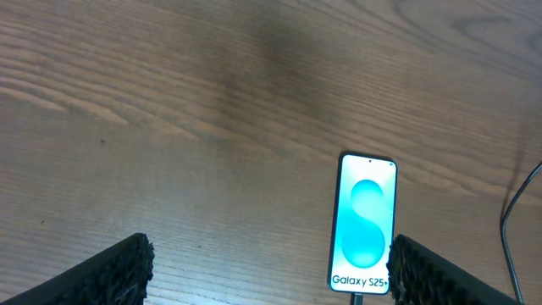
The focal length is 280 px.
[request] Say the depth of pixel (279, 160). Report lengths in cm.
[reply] ~32cm
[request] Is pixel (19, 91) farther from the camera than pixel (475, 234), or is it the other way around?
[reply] pixel (475, 234)
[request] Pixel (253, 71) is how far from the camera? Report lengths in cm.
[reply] ~33cm
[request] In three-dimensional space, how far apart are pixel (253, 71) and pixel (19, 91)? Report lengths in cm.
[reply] ~24cm
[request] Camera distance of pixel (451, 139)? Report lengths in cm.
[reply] ~37cm
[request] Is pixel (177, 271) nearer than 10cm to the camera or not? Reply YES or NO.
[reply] NO
